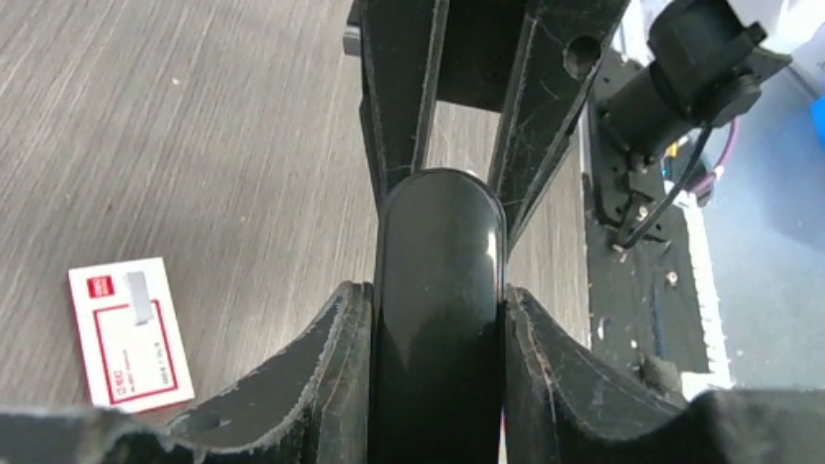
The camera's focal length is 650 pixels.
Need to know how long the white-and-red box is before moving on. (Unit: cm) Round it.
Answer:
7 cm
What depth does the camera see the white-and-red box at, in cm? Round it.
Answer:
27 cm
